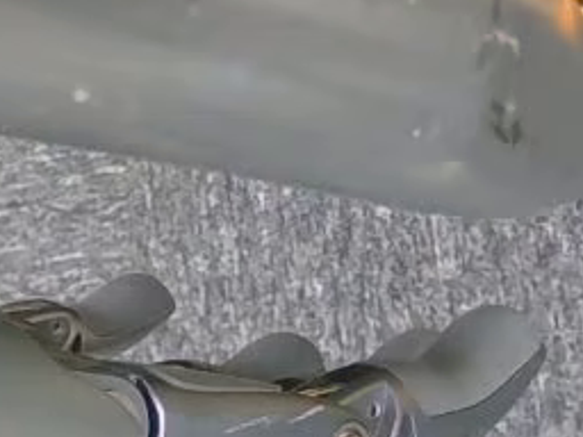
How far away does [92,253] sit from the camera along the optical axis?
81.8 centimetres

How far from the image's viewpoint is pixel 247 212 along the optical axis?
29.40 inches

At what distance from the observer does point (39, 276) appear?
84.6 centimetres

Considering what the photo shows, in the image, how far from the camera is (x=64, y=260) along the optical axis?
2.731ft

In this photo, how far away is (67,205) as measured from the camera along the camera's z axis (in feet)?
2.722
